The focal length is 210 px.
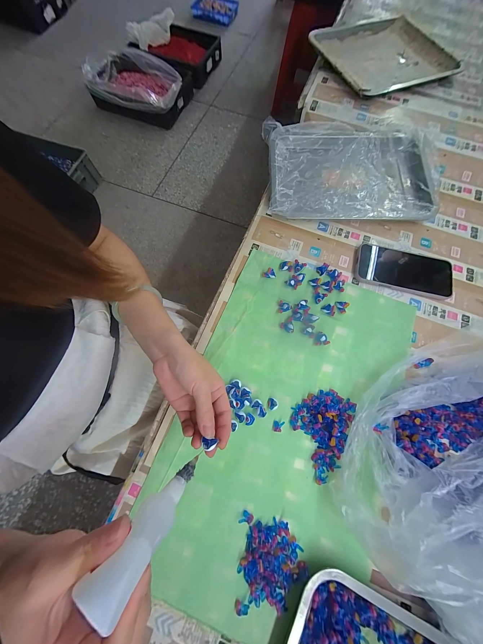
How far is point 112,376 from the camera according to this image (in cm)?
32.5

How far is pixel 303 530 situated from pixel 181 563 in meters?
0.158

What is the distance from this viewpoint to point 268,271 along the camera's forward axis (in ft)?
1.168

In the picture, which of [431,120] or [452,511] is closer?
[452,511]

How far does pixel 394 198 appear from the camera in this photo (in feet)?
1.321

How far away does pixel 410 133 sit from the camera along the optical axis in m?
0.424

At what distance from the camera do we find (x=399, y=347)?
33.4 centimetres

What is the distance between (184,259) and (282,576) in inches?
49.29

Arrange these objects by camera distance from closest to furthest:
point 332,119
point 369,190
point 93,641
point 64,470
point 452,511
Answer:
point 93,641, point 452,511, point 64,470, point 369,190, point 332,119

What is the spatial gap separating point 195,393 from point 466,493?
0.263 meters

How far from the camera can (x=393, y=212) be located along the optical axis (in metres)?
0.383

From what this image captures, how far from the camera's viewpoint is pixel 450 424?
30.9 cm

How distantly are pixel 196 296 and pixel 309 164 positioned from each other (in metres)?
0.856

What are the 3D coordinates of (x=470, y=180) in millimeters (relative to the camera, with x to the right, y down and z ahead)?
(483, -297, 440)

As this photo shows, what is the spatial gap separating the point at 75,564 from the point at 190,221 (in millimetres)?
1460

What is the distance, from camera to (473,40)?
590 millimetres

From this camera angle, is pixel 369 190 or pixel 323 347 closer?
pixel 323 347

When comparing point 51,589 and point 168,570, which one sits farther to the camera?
point 168,570

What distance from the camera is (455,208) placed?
42.3cm

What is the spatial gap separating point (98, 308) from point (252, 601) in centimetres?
40.9

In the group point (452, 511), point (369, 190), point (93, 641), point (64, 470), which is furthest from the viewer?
point (369, 190)

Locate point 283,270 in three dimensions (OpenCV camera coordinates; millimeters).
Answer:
(74, -90, 371)

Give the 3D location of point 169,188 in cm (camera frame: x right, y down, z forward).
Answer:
(-49.2, -91.2, 142.6)
